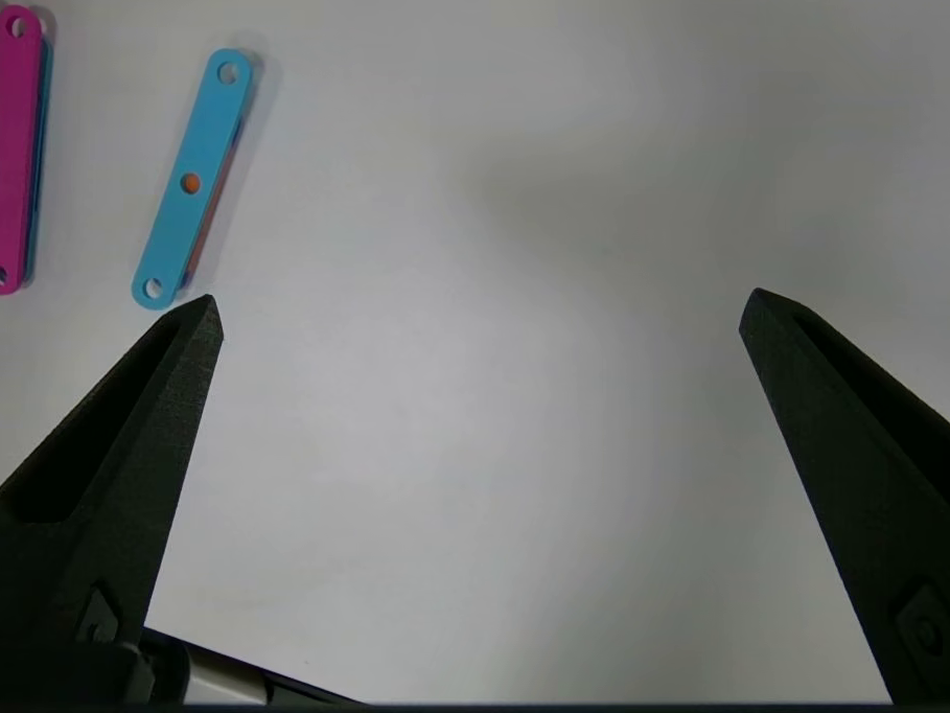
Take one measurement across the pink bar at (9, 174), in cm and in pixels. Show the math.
Real span ≈ 12.9 cm
Edge pixels: (1, 294), (21, 6)
Span in the image = sqrt((21 - 1)^2 + (294 - 6)^2) = 289 px
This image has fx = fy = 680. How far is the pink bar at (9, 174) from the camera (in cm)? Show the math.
Distance from the camera = focal length * real span / span in the image = 680 * 12.9 / 289 = 30.4 cm
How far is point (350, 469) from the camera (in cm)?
32.1
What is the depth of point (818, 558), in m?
0.299
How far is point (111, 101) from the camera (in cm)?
31.1
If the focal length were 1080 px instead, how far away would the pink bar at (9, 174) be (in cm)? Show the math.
Distance from the camera = focal length * real span / span in the image = 1080 * 12.9 / 289 = 48.2 cm
